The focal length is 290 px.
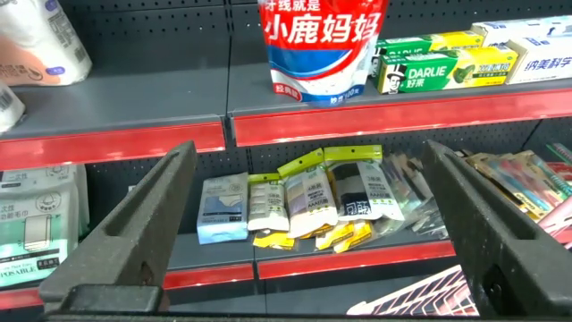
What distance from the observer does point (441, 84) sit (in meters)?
0.400

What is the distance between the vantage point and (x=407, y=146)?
0.866 metres

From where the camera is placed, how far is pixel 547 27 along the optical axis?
0.464 metres

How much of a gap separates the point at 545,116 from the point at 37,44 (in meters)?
0.725

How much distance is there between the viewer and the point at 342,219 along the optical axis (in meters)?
0.666

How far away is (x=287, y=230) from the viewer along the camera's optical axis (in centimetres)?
70.5

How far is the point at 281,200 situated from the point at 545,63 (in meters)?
0.562

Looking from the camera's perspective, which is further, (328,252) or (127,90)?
(328,252)

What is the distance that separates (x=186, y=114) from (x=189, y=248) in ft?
1.422

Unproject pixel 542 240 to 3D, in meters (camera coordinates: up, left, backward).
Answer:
(-0.021, -0.069, -0.078)

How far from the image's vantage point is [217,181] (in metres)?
0.783

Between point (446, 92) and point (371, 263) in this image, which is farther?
point (371, 263)

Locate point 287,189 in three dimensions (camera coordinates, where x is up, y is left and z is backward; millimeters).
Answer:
(-70, -12, -762)

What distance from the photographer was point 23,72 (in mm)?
431

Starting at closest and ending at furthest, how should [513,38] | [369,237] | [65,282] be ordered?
[65,282] → [513,38] → [369,237]

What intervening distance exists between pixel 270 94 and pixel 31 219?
0.647m

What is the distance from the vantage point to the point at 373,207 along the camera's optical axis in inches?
26.04

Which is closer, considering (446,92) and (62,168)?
(446,92)

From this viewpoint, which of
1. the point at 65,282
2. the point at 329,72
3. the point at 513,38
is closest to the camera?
the point at 65,282

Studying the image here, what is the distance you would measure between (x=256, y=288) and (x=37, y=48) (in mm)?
792

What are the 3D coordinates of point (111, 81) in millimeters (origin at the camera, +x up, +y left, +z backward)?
(126, 268, -461)

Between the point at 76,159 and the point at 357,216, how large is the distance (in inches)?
20.80

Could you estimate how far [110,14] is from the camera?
550mm
